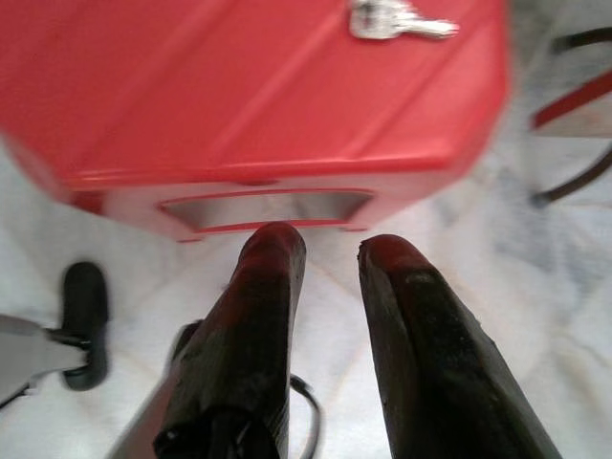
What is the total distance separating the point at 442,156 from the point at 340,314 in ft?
1.578

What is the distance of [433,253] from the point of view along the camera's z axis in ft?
2.168

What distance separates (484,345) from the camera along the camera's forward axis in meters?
0.062

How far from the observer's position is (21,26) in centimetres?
19.4

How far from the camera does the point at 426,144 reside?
0.208 meters

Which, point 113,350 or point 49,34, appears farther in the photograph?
point 113,350

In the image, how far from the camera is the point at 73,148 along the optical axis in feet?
0.646

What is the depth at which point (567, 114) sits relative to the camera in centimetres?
37.5

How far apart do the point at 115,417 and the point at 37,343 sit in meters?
0.252

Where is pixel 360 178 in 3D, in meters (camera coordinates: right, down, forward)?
(0.032, -0.025, 0.219)

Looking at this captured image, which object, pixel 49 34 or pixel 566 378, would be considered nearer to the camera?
pixel 49 34

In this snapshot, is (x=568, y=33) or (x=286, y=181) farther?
(x=568, y=33)

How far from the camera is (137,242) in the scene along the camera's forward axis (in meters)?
0.623

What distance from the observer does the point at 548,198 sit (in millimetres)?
648

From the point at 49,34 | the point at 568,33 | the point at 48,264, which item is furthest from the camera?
the point at 568,33

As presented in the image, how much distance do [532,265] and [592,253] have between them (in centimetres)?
11.5

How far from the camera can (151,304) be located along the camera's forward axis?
626 mm

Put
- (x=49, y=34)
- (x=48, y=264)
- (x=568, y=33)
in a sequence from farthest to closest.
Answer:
(x=568, y=33) → (x=48, y=264) → (x=49, y=34)

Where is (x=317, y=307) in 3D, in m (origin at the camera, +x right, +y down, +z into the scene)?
(0.024, 0.142, 0.647)

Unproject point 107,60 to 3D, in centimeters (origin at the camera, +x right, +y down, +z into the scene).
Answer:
(-10.0, -8.2, 19.7)

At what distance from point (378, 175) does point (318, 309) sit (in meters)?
0.464

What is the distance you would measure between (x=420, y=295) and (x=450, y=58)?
183 mm
